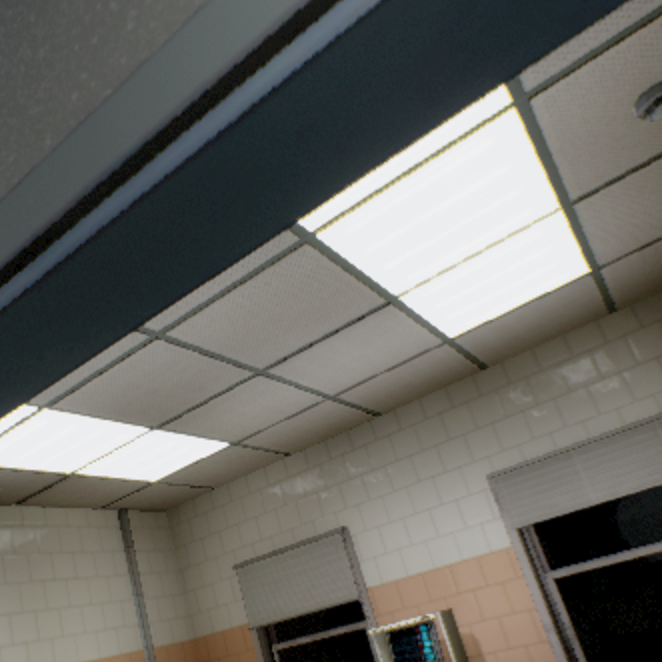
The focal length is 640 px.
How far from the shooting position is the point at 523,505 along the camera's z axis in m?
5.13

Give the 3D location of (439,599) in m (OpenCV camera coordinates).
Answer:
(0.90, 2.29, 5.28)

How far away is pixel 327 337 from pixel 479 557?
2457 mm

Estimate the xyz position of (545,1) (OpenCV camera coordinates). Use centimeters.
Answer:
(19, -30, 70)

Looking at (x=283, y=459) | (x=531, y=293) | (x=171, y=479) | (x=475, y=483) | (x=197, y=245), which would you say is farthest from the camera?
(x=283, y=459)

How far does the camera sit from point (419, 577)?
541 centimetres

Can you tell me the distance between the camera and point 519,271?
4.15 m

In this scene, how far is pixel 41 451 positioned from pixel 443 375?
3.23 m

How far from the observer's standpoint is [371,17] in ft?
2.11

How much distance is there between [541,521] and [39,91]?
4940mm

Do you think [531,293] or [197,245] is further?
[531,293]

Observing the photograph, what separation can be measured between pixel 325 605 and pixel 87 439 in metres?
2.76

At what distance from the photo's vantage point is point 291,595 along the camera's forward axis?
5.82 m

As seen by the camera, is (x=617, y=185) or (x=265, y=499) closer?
(x=617, y=185)

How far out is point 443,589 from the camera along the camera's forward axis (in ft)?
17.3

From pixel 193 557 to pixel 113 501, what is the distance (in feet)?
3.94

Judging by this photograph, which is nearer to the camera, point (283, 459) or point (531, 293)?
point (531, 293)

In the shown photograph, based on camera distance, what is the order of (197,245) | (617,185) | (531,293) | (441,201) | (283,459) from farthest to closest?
1. (283,459)
2. (531,293)
3. (617,185)
4. (441,201)
5. (197,245)

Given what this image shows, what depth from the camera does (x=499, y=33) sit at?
0.71m

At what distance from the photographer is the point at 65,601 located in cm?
517

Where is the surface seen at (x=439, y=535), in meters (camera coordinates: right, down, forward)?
(0.91, 1.78, 5.44)

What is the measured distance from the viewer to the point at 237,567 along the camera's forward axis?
614 cm

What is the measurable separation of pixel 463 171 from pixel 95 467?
360 cm
